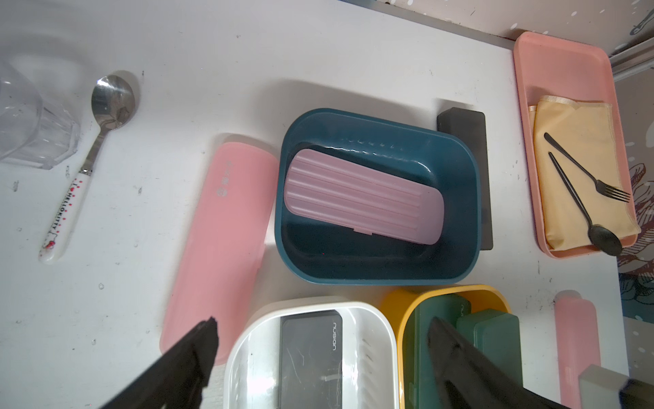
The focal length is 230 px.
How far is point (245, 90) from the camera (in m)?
0.282
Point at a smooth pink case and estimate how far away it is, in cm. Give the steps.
Location: (223, 252)
Opposite edges: (186, 243), (260, 263)
Span in pixels = √((260 - 186)² + (263 - 243)²) = 77 px
Actual span ≈ 7.8 cm
Depth = focal length · actual span / span in pixels = 230 · 7.8 / 77 = 23.3 cm
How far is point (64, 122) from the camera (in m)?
0.214
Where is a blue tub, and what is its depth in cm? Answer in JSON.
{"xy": [330, 254], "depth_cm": 28.7}
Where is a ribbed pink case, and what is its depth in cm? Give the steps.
Location: (335, 191)
Opposite edges: (356, 231), (373, 169)
Span in pixels = √((373 - 356)² + (231 - 169)²) = 64 px
Actual span ≈ 7.5 cm
Depth = focal length · actual span / span in pixels = 230 · 7.5 / 64 = 27.0 cm
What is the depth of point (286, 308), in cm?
21.3
